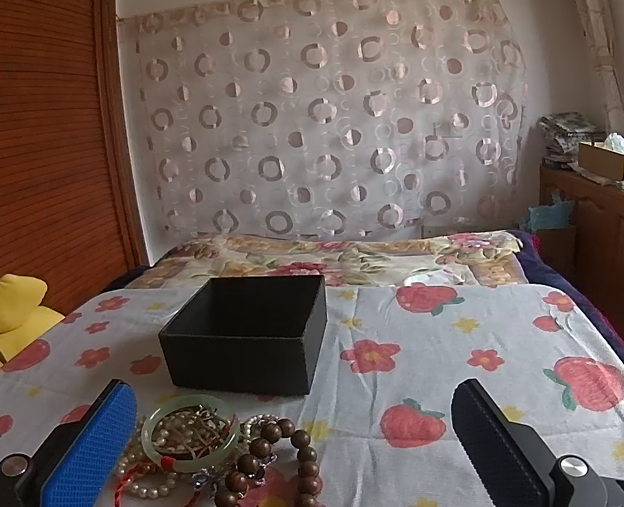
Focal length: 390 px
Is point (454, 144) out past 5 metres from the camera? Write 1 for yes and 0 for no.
0
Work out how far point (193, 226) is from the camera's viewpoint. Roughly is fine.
around 2.4 metres
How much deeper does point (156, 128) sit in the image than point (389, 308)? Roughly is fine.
around 1.8 metres
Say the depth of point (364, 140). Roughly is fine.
around 2.1 metres
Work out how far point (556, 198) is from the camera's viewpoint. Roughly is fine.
around 1.8 metres
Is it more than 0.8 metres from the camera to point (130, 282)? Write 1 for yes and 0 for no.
1
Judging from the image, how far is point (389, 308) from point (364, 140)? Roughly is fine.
around 1.8 metres
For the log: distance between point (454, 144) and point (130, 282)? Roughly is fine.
around 1.8 metres
